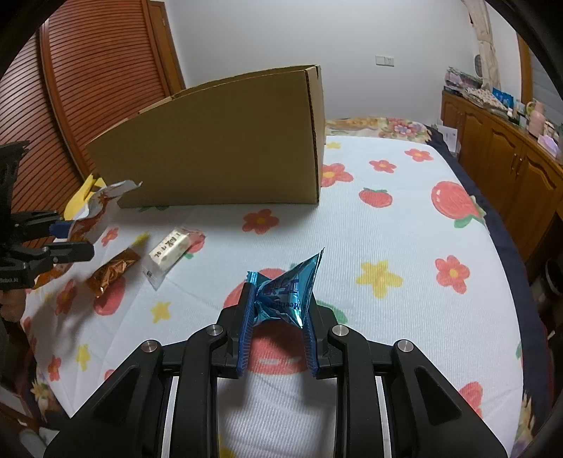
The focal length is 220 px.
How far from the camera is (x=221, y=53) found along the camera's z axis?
145.9 centimetres

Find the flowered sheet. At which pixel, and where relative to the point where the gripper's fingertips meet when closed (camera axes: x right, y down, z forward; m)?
[387,229], offset (0.093, -0.039, 0.036)

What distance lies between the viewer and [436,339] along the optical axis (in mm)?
94

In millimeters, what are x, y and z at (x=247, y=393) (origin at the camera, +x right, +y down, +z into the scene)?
(-16, 90, 96)

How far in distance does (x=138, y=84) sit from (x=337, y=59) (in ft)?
5.090

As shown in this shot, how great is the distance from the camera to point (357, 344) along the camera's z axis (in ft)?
0.228

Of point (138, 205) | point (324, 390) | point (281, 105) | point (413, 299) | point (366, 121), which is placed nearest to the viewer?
point (324, 390)

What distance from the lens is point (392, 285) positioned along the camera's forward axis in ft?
0.424

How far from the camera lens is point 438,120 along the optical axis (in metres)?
1.449

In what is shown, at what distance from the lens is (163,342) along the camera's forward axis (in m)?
0.123

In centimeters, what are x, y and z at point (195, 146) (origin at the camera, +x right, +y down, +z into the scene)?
(-7.4, -7.9, 17.8)

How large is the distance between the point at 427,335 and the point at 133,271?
248mm

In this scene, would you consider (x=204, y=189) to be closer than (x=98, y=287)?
No

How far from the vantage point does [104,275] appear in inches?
6.26

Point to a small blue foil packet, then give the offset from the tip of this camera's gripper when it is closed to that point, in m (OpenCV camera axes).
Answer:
(287,291), offset (0.004, -0.011, -0.038)

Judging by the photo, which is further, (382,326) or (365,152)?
(365,152)

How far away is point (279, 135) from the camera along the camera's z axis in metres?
0.159

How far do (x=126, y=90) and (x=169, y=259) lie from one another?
1.087 metres

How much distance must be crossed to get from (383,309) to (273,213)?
0.128 meters

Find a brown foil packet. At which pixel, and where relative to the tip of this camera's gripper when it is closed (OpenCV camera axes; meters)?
(113,271), offset (-0.161, 0.002, 0.037)
